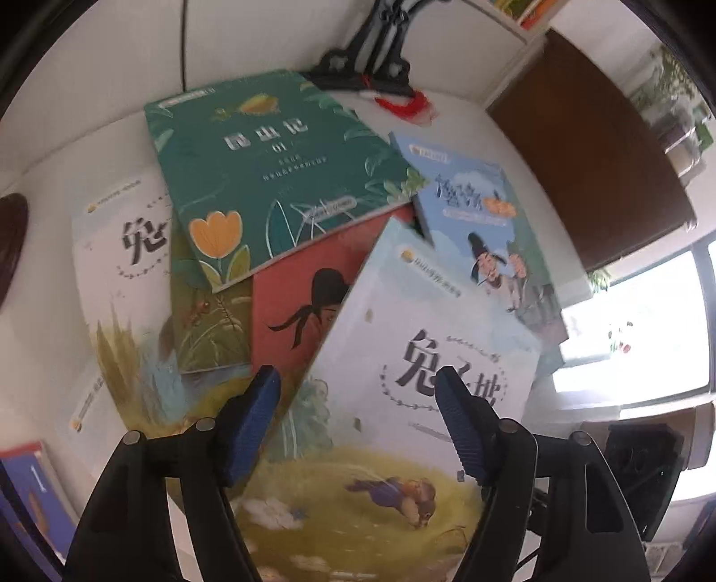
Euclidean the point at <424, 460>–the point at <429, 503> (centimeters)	3
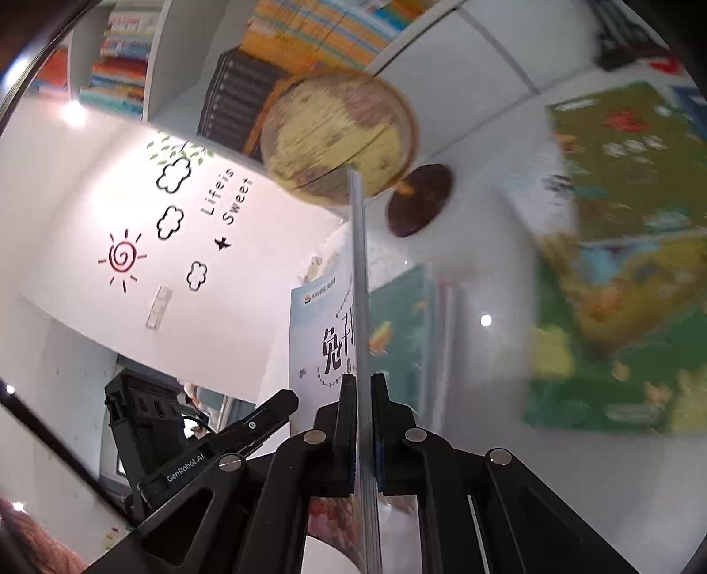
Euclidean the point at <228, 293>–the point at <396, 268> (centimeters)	136
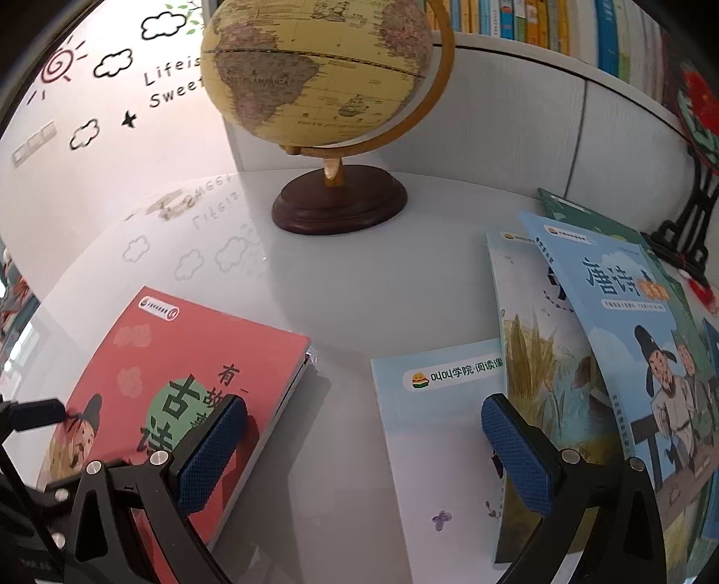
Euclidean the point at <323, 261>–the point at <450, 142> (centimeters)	21
